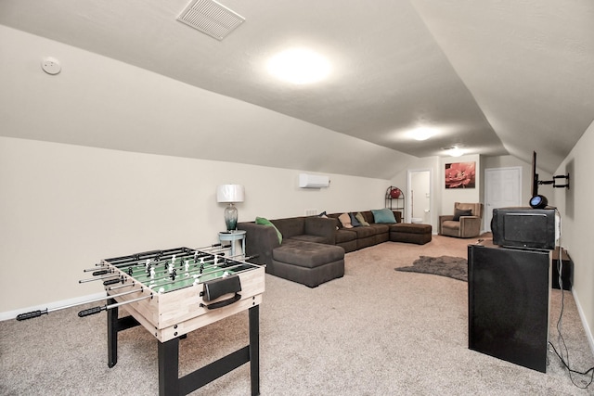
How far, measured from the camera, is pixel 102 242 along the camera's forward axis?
10.6 ft

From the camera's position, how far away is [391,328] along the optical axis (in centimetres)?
243

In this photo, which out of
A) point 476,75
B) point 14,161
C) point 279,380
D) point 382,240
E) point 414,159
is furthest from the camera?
point 414,159

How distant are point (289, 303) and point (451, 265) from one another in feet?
9.75

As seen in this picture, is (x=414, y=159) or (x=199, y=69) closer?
(x=199, y=69)

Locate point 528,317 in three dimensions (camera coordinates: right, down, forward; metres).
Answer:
(1.59, 0.82, 1.86)

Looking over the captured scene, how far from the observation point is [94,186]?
3.16 metres

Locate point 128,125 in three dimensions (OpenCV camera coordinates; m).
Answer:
(-1.93, -0.83, 3.11)

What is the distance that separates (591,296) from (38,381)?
4070mm

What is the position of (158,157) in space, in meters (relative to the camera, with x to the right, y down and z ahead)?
(-1.89, -0.56, 3.69)

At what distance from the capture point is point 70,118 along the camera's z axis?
2.78 m

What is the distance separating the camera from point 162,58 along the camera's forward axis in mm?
2393

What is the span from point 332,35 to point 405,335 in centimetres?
249

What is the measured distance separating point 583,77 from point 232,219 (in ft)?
12.6

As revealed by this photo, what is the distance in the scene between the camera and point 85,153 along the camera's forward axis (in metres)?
3.12

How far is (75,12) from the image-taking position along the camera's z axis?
5.86ft

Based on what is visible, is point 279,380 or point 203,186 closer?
point 279,380

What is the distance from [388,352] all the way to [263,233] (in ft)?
7.97

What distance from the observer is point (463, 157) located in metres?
7.77

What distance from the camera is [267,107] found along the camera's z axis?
12.1 feet

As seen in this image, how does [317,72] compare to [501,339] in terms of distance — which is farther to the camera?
[317,72]

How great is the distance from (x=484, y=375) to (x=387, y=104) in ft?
9.81

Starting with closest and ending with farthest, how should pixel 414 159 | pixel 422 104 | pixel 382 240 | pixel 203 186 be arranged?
1. pixel 422 104
2. pixel 203 186
3. pixel 382 240
4. pixel 414 159
